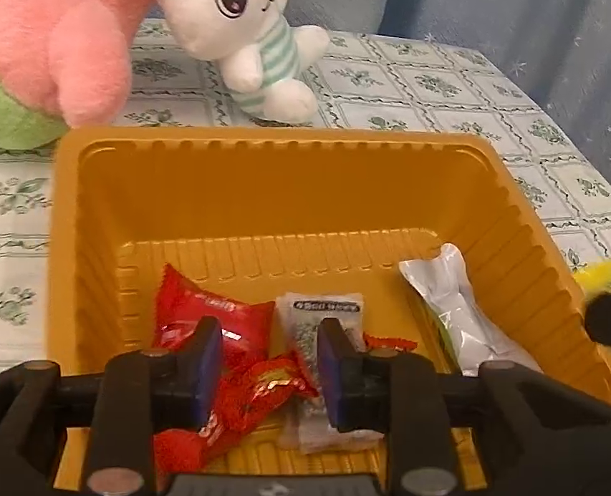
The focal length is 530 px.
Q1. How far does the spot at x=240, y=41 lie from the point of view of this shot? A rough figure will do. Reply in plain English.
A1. The distance between the lens and the spot at x=240, y=41 is 36 centimeters.

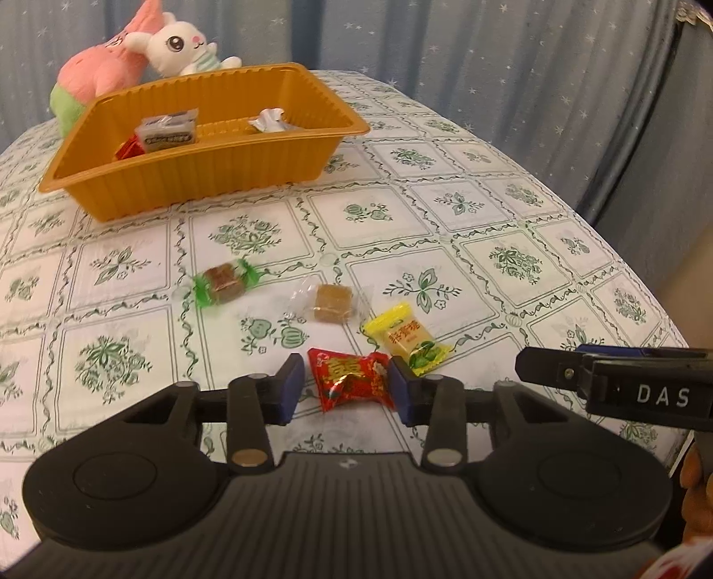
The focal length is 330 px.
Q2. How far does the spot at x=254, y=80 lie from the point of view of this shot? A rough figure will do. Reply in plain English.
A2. The distance between the lens and the spot at x=254, y=80 is 34 centimeters.

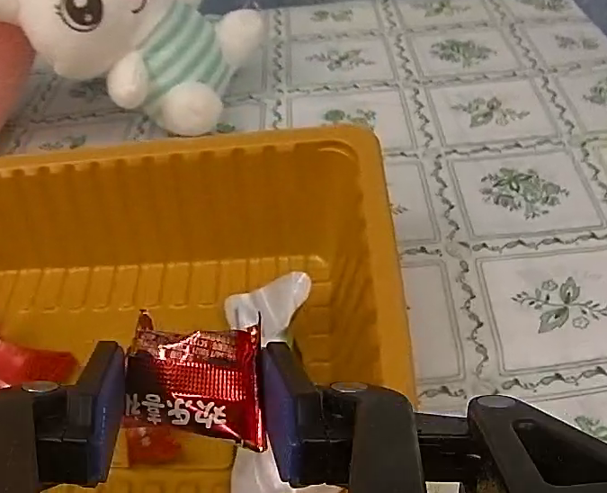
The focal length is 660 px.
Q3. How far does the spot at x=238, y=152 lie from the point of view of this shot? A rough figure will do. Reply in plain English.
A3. The distance between the lens and the spot at x=238, y=152 is 33 centimeters.

